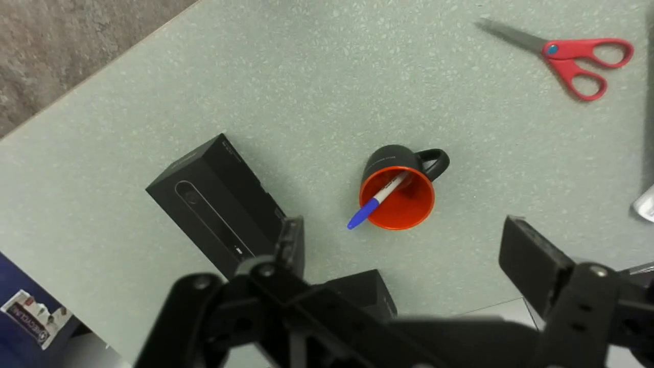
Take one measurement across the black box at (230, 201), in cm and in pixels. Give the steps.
Physical size ≈ 12.5 cm
Endpoints: (187, 235), (259, 180)
Apparent size = √((259 - 187)² + (235 - 180)²) = 91 px
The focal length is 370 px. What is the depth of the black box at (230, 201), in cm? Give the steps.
Depth = focal length × physical size / apparent size = 370 × 12.5 / 91 = 50.8 cm
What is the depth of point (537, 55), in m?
0.432
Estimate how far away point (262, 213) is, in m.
0.530
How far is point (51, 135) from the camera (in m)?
0.557
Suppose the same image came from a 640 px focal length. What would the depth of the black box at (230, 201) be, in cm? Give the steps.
Depth = focal length × physical size / apparent size = 640 × 12.5 / 91 = 87.9 cm
